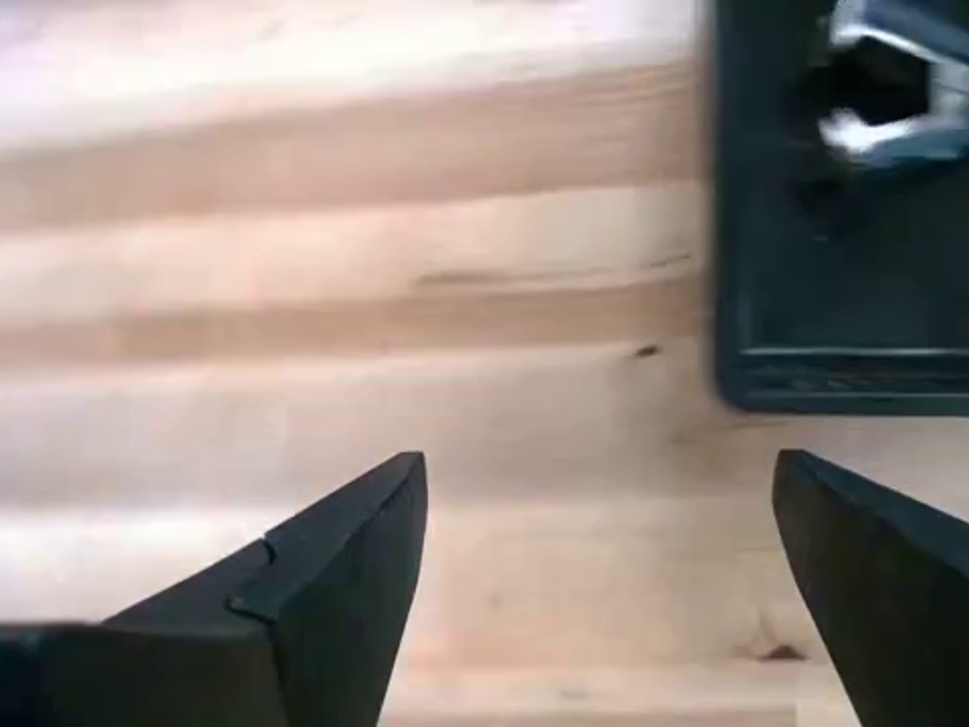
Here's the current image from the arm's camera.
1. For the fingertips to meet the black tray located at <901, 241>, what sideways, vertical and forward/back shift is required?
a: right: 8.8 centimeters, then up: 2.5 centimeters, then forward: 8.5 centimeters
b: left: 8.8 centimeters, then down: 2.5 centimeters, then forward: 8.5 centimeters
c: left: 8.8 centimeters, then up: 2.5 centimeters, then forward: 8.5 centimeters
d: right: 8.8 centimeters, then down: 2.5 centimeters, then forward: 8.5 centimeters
a
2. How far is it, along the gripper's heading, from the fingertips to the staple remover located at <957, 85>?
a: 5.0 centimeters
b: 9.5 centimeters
b
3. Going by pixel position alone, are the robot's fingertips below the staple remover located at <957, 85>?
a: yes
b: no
a
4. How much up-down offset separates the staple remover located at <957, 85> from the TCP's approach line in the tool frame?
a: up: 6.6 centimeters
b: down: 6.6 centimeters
a
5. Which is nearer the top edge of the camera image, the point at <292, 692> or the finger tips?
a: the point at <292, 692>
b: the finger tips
b
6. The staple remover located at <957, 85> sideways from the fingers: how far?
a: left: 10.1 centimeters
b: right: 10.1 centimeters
b
